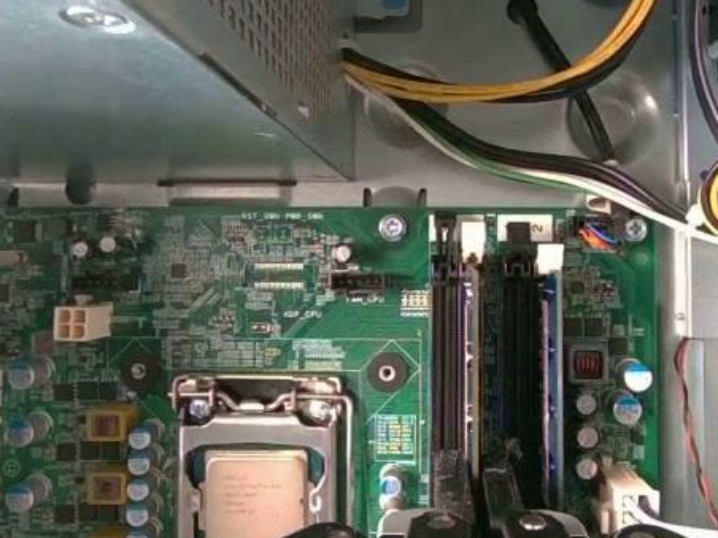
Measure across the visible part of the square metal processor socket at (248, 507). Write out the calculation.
Real size: about 3.0 cm
Edge pixels: (202, 507), (305, 507)
Size in pixels = 305 - 202 = 103 px
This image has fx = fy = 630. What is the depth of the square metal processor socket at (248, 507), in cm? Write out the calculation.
Depth = focal length * real size / size in pixels = 630 * 3.0 / 103 = 18.3 cm
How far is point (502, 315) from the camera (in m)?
0.175
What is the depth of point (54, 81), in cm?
8.6
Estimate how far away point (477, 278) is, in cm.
17.2
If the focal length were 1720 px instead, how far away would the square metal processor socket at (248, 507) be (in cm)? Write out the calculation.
Depth = focal length * real size / size in pixels = 1720 * 3.0 / 103 = 50.1 cm
